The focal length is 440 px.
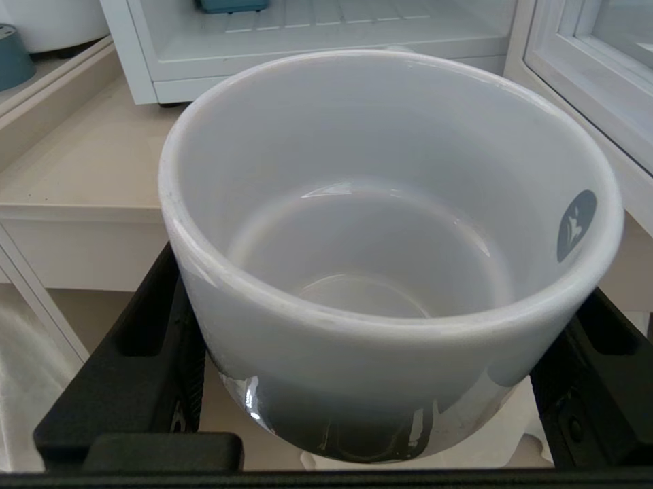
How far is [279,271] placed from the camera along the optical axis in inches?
5.11

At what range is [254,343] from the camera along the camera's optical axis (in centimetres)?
7.0

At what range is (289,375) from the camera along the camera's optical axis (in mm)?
71

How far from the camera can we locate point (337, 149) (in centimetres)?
12.7

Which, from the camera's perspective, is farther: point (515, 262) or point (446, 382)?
point (515, 262)

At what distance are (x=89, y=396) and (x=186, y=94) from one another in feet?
1.268

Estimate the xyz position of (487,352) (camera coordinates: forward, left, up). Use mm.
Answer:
(64, -23, -15)

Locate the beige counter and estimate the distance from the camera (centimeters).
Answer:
(69, 170), 35.4 centimeters

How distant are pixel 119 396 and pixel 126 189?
0.964ft

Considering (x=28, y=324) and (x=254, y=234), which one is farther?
(x=28, y=324)

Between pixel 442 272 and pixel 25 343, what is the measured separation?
70.9cm

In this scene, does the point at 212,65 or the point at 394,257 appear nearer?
the point at 394,257

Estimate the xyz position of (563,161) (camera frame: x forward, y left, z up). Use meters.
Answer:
(0.095, -0.050, 0.018)

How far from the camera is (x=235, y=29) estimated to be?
1.462ft

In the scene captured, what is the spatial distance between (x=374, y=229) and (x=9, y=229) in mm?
344

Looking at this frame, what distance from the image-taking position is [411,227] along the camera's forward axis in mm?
134

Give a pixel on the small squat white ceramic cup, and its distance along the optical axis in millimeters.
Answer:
(390,257), 137 millimeters

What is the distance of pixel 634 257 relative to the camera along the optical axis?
308mm

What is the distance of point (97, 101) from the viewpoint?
1.504 feet
